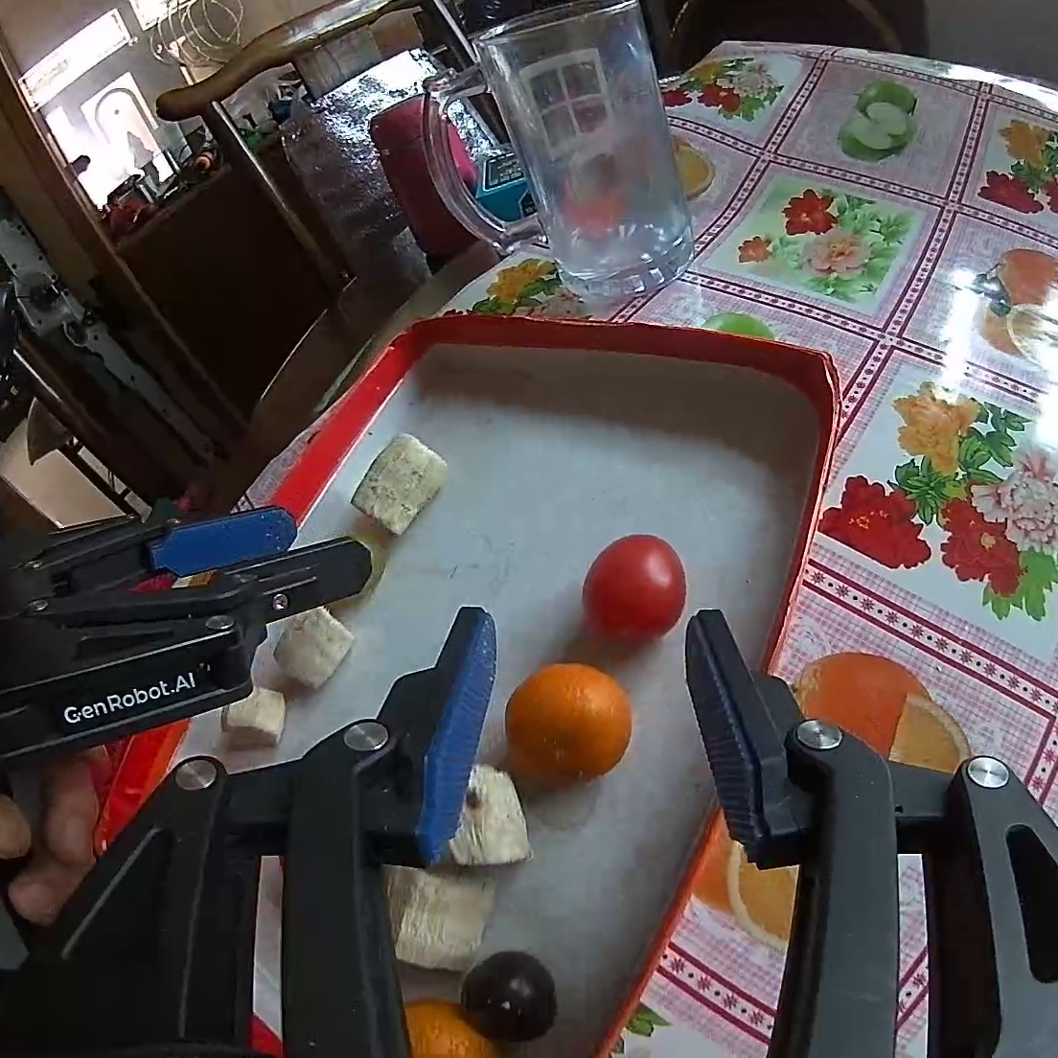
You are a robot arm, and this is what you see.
- Using a heat-style depth colormap where near is light and far is dark, would the orange at pixel column 568, row 721 or the pale banana chunk be the lighter patch? Answer the orange at pixel column 568, row 721 or the pale banana chunk.
- the orange
- If the red tomato at pixel column 633, row 586 tows the pale banana chunk behind it, which way is the pair heading in the image, left or right?
- right
- Were the red tomato at pixel column 633, row 586 swapped with the pale banana chunk, would the red tomato at pixel column 633, row 586 move toward the right side of the frame?
- no
- Of the statements the orange at pixel column 568, row 721 is nearer or the pale banana chunk is nearer, regarding closeness to the lens, which one holds?
- the orange is nearer
